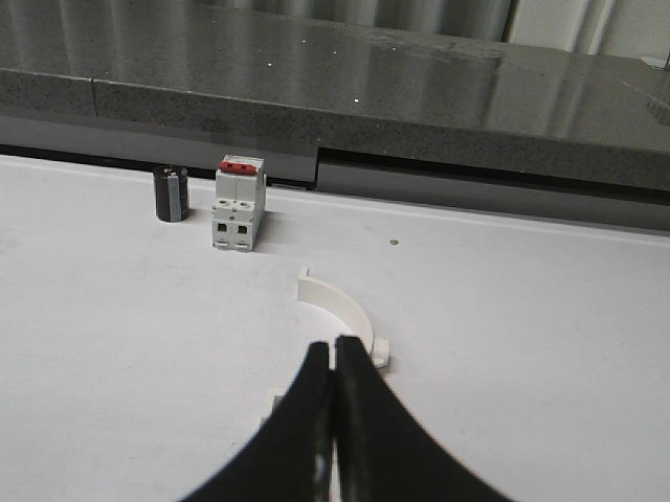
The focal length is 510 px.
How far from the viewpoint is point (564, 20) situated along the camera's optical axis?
1.004 meters

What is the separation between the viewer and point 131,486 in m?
0.261

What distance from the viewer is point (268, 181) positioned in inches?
22.26

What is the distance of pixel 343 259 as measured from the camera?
0.463m

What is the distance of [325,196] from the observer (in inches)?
22.38

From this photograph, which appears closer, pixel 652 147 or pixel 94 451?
pixel 94 451

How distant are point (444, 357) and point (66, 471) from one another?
0.791 feet

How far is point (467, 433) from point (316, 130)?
324mm

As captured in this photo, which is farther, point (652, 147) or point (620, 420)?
point (652, 147)

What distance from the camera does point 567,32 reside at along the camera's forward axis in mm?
1014

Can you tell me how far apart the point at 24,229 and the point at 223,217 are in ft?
0.568

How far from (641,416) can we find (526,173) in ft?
0.935

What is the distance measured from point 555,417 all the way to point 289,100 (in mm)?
373

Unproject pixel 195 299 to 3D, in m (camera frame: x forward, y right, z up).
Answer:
(0.393, -0.104, -0.046)

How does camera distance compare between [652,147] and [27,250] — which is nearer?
[27,250]

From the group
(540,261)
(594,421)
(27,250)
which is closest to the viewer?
(594,421)

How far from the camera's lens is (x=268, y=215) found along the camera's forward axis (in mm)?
518

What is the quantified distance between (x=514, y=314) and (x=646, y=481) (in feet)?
0.492

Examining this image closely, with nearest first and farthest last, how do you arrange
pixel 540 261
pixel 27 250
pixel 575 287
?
pixel 27 250 < pixel 575 287 < pixel 540 261

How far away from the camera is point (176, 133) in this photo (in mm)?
547

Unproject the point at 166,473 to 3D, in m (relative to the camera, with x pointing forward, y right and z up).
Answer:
(0.269, -0.085, -0.121)

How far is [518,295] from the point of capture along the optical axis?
444 mm

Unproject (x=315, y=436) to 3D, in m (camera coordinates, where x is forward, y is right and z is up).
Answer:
(0.077, -0.002, -0.030)
